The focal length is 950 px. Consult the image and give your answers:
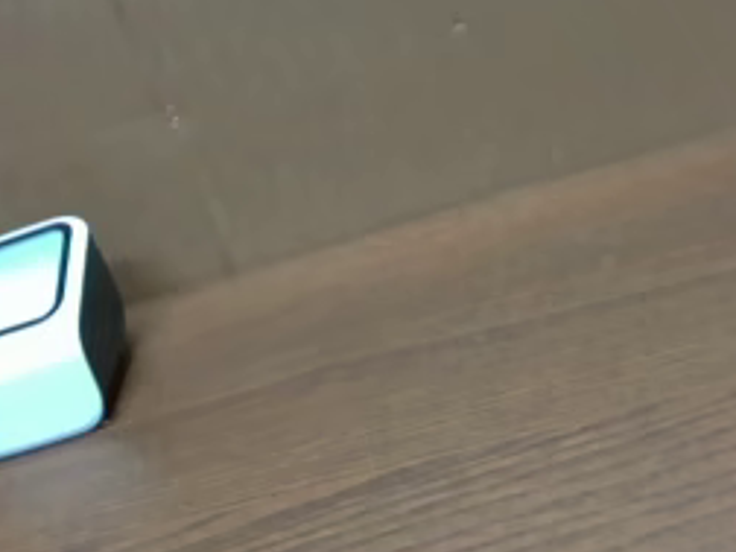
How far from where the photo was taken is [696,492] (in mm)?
351

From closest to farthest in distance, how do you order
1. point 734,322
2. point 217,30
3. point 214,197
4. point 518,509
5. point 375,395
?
point 518,509
point 734,322
point 375,395
point 217,30
point 214,197

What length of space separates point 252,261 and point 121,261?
9.4cm

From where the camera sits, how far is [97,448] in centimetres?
52.0

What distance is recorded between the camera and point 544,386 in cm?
43.6

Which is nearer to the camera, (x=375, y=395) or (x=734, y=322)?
(x=734, y=322)

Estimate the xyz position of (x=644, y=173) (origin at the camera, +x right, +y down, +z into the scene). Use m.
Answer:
(0.173, -0.064, 0.595)

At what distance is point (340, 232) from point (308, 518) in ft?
0.91

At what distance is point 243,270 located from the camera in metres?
0.67

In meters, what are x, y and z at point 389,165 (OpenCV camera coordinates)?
(0.014, -0.074, 0.629)

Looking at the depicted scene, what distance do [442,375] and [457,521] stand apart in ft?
0.34

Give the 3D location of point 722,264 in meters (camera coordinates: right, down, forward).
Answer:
(0.178, -0.006, 0.476)

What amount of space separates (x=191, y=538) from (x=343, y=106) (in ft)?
0.99

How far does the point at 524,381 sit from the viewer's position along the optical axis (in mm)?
446

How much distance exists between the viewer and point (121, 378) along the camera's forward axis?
0.58 metres

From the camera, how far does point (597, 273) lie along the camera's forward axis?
508 mm

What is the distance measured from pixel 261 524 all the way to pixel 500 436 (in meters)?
0.11

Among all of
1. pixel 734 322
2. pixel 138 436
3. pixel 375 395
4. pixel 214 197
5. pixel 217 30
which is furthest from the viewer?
pixel 214 197

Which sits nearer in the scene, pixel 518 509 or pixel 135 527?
pixel 518 509

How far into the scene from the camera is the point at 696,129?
2.000ft

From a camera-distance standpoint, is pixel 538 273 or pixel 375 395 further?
pixel 538 273

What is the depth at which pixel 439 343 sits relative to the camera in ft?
1.64

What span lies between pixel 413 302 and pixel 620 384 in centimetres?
15.6
